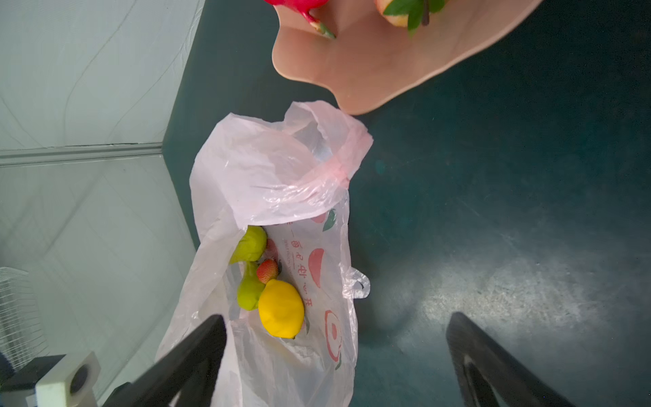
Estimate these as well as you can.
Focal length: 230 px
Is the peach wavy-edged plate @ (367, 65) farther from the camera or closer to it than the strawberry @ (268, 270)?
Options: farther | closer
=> closer
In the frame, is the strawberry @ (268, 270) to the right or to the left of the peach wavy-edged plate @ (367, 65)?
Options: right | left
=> left
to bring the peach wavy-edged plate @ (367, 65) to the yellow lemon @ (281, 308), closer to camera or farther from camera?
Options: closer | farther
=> farther
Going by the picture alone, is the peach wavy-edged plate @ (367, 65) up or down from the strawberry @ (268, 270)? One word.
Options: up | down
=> up
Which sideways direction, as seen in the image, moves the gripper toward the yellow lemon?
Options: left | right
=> left
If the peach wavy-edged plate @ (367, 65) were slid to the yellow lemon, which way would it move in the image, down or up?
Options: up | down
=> down
